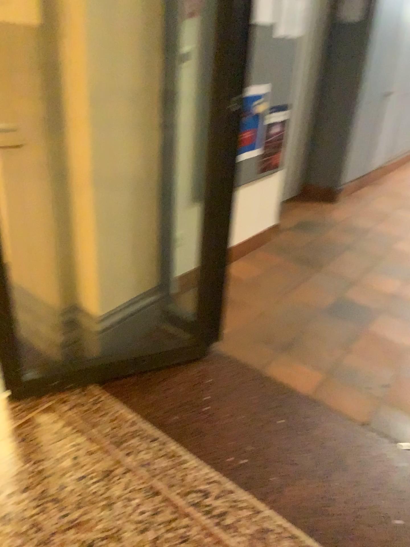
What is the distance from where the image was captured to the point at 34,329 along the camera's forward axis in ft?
6.06

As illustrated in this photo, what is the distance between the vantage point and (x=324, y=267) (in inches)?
124

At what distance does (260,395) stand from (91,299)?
865 millimetres

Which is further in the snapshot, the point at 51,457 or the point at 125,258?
the point at 125,258

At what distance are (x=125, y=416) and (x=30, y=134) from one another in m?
1.20

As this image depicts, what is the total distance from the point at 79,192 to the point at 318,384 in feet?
4.42

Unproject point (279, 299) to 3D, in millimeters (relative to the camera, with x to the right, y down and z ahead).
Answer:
(454, 190, 2736)

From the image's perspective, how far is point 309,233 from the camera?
3688 mm

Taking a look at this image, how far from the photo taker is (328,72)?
4.10m

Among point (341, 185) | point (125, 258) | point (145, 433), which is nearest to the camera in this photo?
point (145, 433)

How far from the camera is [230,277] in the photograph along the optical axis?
2922 millimetres

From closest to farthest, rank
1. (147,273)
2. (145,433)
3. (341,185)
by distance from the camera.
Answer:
(145,433)
(147,273)
(341,185)

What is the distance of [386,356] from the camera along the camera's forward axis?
2.30 meters

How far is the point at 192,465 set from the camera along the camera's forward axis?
5.42 feet

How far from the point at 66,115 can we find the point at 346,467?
66.3 inches

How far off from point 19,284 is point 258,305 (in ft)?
4.26

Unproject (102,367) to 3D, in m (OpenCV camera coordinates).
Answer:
(-0.44, 0.43, 1.97)

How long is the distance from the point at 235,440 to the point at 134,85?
4.74 feet

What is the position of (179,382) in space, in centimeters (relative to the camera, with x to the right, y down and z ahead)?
(-11, 51, 204)

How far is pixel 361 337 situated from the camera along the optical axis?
244 centimetres

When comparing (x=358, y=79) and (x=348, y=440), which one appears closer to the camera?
(x=348, y=440)

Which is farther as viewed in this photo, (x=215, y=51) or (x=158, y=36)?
(x=158, y=36)

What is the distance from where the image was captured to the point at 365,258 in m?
3.34
